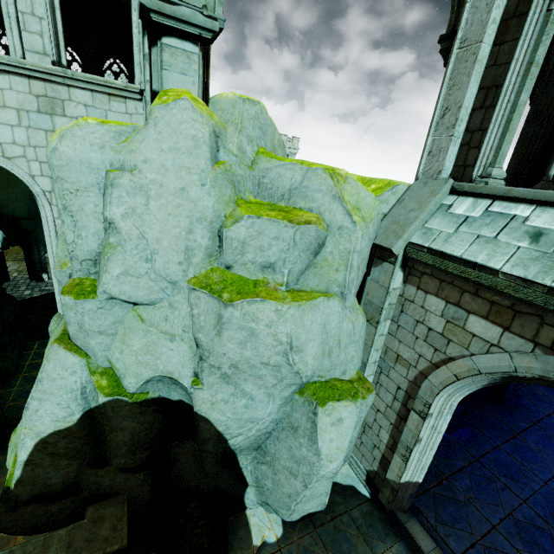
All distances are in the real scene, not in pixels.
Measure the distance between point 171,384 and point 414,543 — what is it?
6351 millimetres

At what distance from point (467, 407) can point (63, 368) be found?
1239 centimetres

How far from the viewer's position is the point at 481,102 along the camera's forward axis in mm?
5172

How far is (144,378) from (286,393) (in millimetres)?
2724

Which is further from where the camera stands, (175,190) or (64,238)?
(64,238)

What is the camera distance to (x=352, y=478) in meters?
7.43

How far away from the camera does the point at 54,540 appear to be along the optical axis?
499 cm

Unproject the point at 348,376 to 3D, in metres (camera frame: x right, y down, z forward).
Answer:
(1.51, 2.11, 5.86)

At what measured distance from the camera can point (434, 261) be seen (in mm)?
5184

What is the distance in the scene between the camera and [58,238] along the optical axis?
533 cm

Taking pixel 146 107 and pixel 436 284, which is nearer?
pixel 146 107

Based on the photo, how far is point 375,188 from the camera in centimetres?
630

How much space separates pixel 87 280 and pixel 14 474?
415 cm

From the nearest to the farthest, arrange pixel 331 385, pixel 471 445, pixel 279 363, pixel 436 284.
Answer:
1. pixel 279 363
2. pixel 331 385
3. pixel 436 284
4. pixel 471 445

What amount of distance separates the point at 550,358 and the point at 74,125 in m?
7.93

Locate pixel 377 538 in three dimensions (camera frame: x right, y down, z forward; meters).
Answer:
(2.27, 5.90, 6.24)

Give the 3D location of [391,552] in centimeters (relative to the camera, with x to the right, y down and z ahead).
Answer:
(249, 598, 600)

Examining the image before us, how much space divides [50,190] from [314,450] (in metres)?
9.88

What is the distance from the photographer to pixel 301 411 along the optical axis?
15.7 feet

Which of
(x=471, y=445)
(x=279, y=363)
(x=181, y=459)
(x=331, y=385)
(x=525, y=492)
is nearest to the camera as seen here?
(x=279, y=363)

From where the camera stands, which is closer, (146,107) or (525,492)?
(146,107)

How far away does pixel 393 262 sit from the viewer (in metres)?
5.86

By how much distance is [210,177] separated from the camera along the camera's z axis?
468 cm
